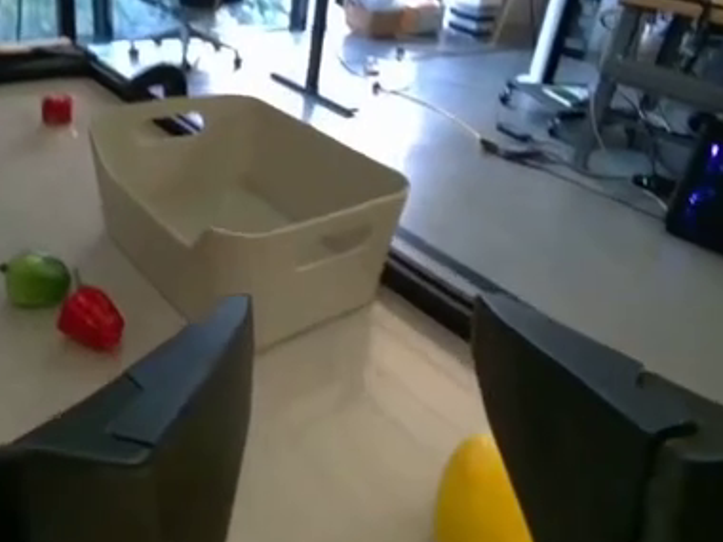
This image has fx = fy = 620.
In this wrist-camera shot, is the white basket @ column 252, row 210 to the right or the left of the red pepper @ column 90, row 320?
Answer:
Right
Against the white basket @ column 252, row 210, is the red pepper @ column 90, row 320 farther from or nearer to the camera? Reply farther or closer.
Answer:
Closer
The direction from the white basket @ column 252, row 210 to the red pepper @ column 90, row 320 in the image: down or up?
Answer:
Down
